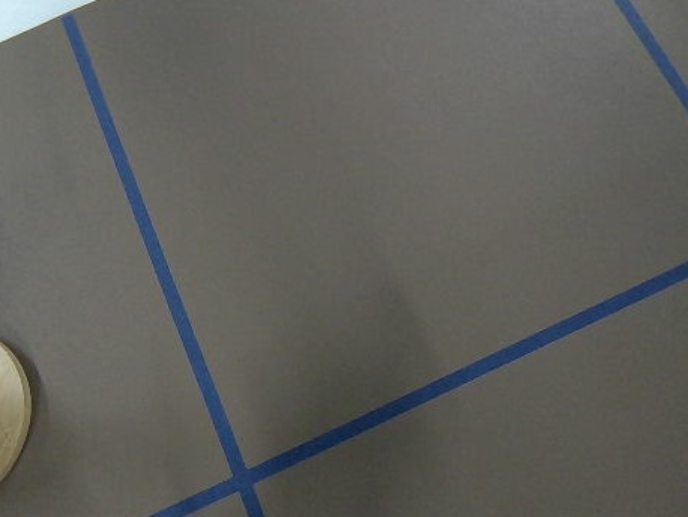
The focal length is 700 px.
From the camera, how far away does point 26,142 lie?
21.91 inches

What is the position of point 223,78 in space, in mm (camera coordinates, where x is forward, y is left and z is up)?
(552, 95, 141)

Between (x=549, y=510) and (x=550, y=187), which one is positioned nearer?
(x=549, y=510)

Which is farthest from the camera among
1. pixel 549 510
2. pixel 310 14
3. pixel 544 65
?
pixel 310 14

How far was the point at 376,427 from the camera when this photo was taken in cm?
46.9

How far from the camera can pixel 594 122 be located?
509 millimetres

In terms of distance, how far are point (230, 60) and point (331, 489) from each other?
0.33 m

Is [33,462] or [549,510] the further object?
[33,462]

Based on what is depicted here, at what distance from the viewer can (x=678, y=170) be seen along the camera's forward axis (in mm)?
492

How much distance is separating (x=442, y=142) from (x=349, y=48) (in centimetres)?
10.8

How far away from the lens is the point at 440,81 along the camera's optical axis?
20.92 inches

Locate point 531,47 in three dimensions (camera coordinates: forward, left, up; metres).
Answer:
(0.531, -0.143, 0.162)

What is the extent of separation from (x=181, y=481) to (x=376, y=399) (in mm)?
143

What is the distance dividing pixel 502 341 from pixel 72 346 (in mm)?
304

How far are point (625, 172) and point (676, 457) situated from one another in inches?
7.80

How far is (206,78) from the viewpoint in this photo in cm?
55.4

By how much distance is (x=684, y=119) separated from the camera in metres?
0.50

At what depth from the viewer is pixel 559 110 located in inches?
20.26

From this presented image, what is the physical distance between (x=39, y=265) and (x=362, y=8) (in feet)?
1.04

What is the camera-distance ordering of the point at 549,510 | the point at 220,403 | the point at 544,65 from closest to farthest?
1. the point at 549,510
2. the point at 220,403
3. the point at 544,65

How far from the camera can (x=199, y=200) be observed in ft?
1.73

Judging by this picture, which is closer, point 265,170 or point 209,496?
point 209,496

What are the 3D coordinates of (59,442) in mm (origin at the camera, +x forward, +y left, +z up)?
(490, 197, -127)
